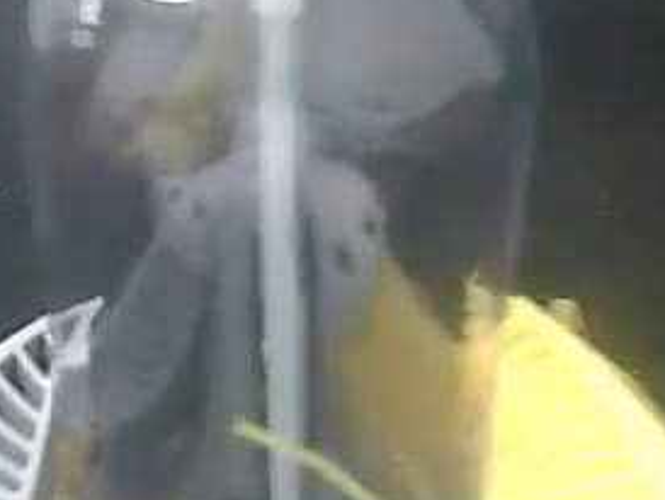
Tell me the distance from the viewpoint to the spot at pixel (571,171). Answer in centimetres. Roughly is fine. From the lens, the spot at pixel (571,171) is about 25 cm away.
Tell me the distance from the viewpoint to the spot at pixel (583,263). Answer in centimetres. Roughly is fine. From the lens, the spot at pixel (583,263) is about 22 cm away.
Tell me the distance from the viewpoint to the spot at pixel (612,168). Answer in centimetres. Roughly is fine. From the lens, the spot at pixel (612,168) is about 25 cm away.
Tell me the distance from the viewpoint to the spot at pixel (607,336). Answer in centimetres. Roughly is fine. From the lens, the spot at pixel (607,336) is about 20 cm away.
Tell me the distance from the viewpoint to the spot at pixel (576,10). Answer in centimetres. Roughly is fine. From the lens, the spot at pixel (576,10) is about 33 cm away.
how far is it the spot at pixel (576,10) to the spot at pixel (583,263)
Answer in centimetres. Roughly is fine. Going straight from the spot at pixel (576,10) to the spot at pixel (583,263) covers 13 cm.
